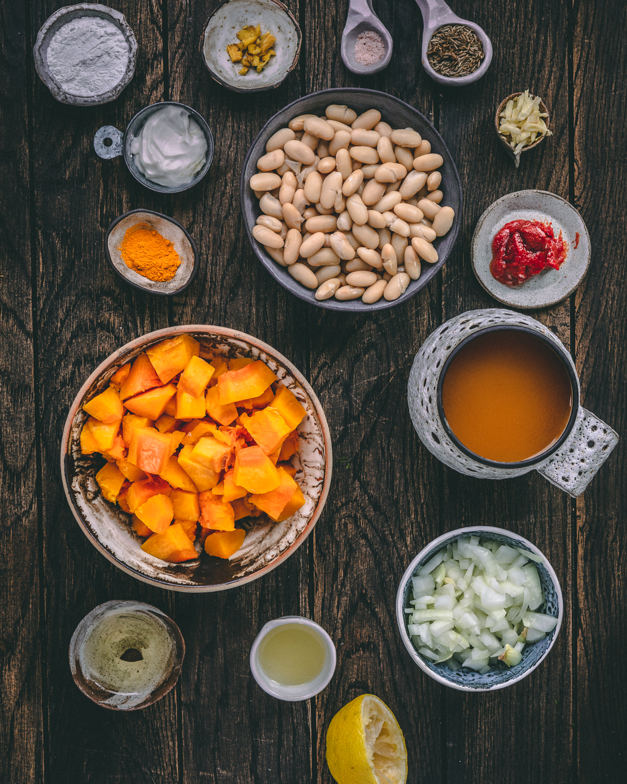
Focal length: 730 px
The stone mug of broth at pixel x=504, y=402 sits 43.8 cm from the camera.
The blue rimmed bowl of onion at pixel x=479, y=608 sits 48.3 cm from the camera.
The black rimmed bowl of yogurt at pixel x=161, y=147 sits 47.8 cm from the camera.
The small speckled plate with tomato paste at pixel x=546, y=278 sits 49.8 cm from the camera.
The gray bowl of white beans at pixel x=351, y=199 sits 46.5 cm from the camera.
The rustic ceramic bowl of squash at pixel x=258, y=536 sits 47.2 cm from the camera.
